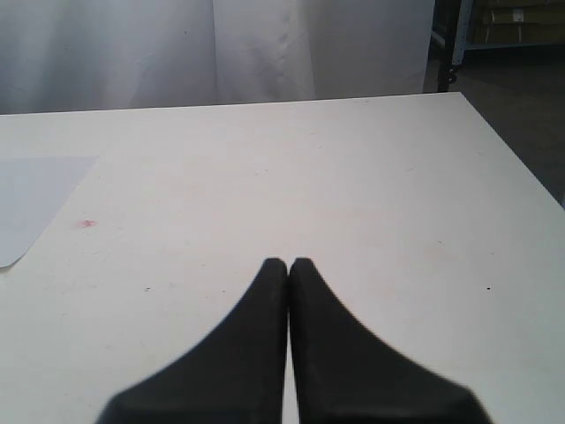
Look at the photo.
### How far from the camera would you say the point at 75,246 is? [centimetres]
Around 41.7 centimetres.

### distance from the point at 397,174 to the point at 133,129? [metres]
Estimated: 0.380 metres.

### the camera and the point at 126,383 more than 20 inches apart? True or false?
false

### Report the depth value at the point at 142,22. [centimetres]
Roughly 81.5 centimetres from the viewpoint.

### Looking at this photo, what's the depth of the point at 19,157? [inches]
That's 22.6 inches.

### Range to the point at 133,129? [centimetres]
Around 63.5 centimetres.

